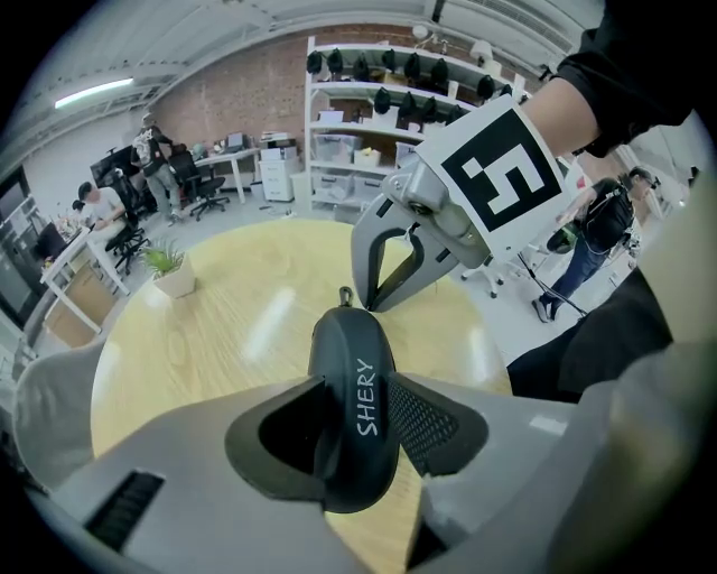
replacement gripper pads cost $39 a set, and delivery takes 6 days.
Guess how far the spot at column 416, row 308 is from the lens. In centimeters, please.
Answer: 22.1
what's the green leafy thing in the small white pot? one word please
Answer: plant
Which of the spot at column 350, row 343 and the spot at column 300, row 220 is at the greater distance from the camera?
Answer: spot at column 300, row 220
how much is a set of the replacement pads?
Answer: $39 a set
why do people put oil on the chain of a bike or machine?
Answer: oil cuts down friction and helps stop rust, so the chain runs smoothly and lasts longer.
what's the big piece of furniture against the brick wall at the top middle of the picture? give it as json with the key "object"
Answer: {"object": "shelving unit"}
Can you tell how far the spot at column 360, row 312 is from the camera (centimeters)?
Answer: 12.7
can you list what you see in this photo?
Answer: there's a round wooden table, a black item with white lettering, grey grippers, a potted plant, shelves, desks, office chairs and a few people.
